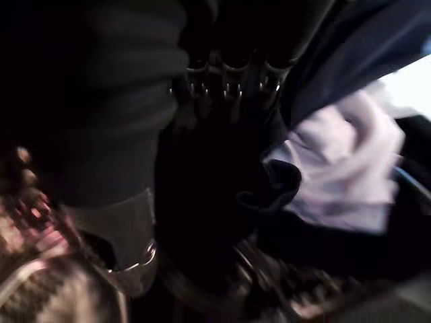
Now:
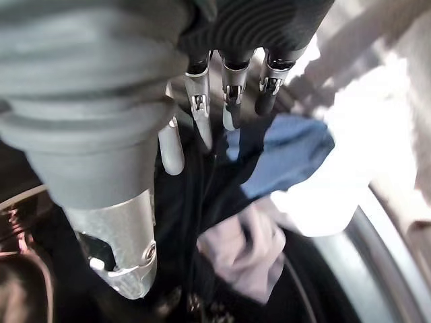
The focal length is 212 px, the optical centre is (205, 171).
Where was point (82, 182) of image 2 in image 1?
moved
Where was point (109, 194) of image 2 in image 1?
moved
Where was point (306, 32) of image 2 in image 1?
on the gripper
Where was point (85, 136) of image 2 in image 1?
moved
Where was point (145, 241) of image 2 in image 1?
on the gripper
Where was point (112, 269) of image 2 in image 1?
on the gripper
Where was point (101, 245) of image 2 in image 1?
on the gripper
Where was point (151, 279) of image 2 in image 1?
on the gripper
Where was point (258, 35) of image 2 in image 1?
on the gripper
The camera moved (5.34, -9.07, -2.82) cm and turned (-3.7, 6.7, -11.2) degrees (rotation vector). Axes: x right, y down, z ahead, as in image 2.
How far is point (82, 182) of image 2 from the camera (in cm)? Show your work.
Same point in image 1: it moved, so can't triangulate
Estimated depth ≈ 5.6 cm
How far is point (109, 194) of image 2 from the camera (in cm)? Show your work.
Same point in image 1: it moved, so can't triangulate
Estimated depth ≈ 6.0 cm
